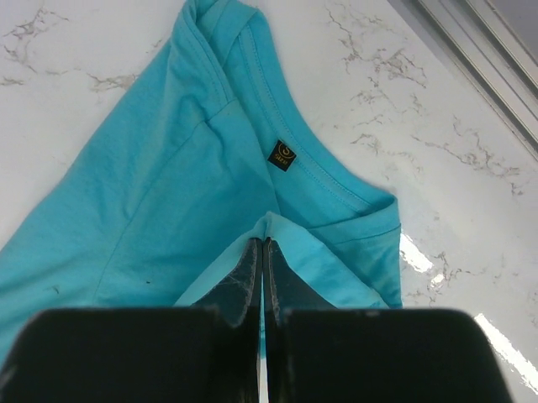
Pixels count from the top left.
Q: Moving the small black label toward the cloth at (155, 209): is that a move to the left or to the right in this view?
[1] left [2] right
A: [1]
Q: width of the small black label less than 0.03 m?
[1] No [2] Yes
A: [2]
